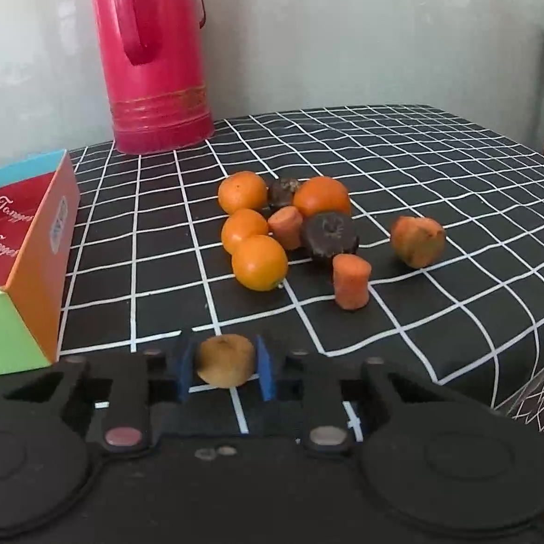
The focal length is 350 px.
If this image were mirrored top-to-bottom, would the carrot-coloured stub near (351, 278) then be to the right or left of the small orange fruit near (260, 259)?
Right
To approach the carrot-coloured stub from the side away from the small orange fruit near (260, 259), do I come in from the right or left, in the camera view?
Right
